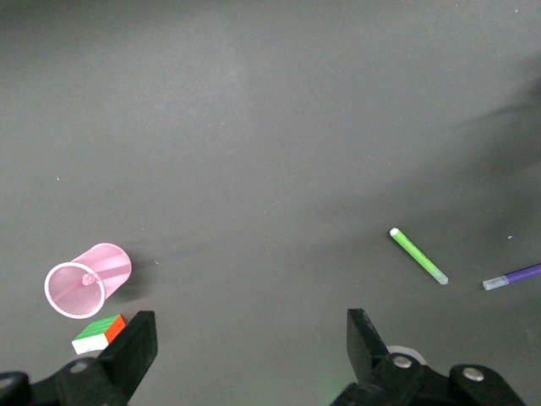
**Estimate depth: the pink cup located at (85, 283). (in cm) Round it.**
roughly 54 cm

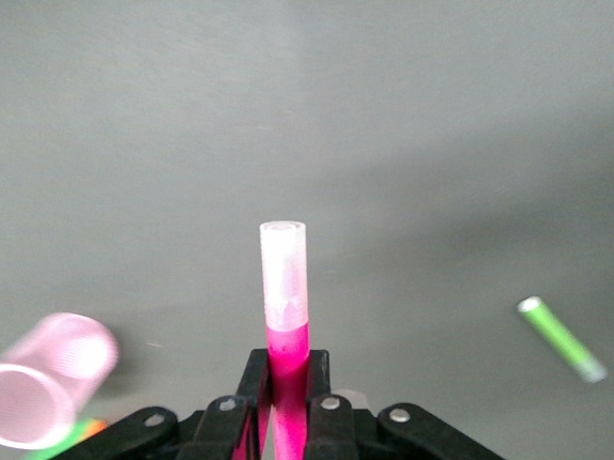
**Estimate depth: the pink marker located at (285, 295). (in cm) Round it.**
roughly 14 cm

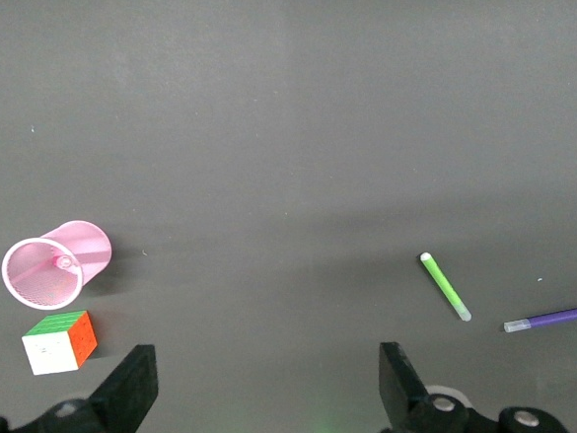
**Estimate depth: the spot at (230, 317). (in cm) Round it.**
roughly 57 cm

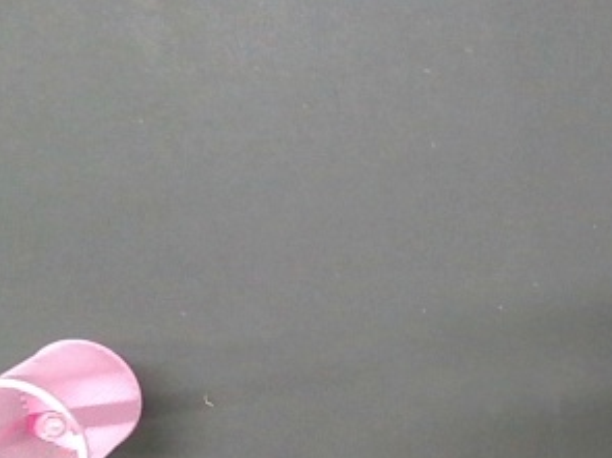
**Estimate depth: the spot at (36, 222). (in cm) Round it.**
roughly 56 cm

